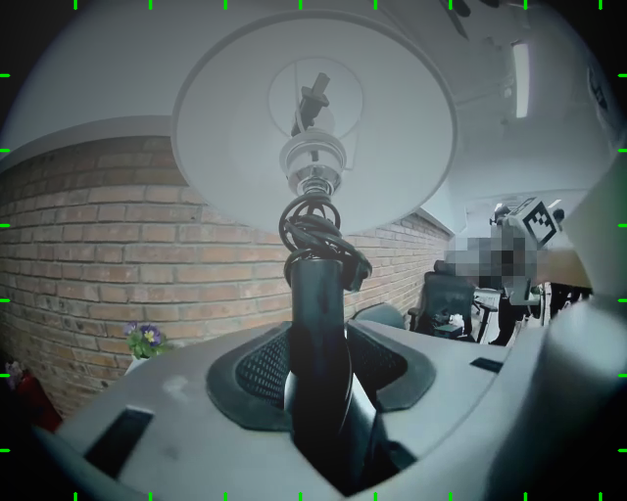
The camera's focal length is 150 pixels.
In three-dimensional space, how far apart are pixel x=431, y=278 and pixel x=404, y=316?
518 mm

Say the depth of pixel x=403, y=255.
1039 mm

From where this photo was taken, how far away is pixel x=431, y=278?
1247 mm

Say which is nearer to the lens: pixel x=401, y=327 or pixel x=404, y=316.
pixel x=401, y=327

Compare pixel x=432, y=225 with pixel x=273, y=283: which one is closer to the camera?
pixel x=273, y=283

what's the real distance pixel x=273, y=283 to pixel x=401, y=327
792 mm

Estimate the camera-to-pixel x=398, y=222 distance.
1001 mm

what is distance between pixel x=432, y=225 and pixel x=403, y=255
966 mm

